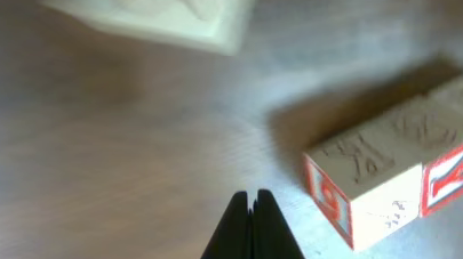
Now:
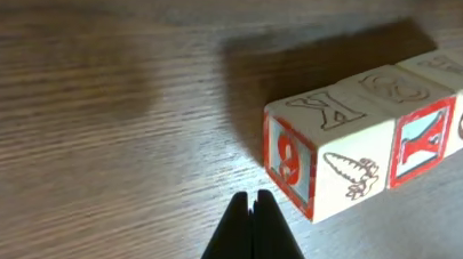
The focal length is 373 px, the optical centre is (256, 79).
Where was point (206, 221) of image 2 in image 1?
hidden
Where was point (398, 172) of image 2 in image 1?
[429, 204]
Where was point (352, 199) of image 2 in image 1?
[388, 228]
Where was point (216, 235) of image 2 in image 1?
on the gripper
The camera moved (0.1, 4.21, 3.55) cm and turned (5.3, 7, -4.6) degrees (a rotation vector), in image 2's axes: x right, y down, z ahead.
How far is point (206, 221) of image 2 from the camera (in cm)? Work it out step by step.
In image 1: hidden, so can't triangulate
Depth by eye ≈ 13.1 cm
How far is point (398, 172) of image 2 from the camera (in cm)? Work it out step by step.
In image 1: (429, 204)
Lens distortion: small
Corrected for the turn = (429, 204) rotated by (-5.3, -7, 4.6) degrees = (370, 249)
Shift in y = 249 − 172 = 77 px
Pixels from centre = 249 − 79 = 170 px
Depth = (focal length × move down − pixels from centre × move ahead) ÷ shift = (373 × 4.21 − 170 × 3.55) ÷ 77 = (1570.33 − 603.5) ÷ 77 = 966.83 ÷ 77 = 12.6 cm
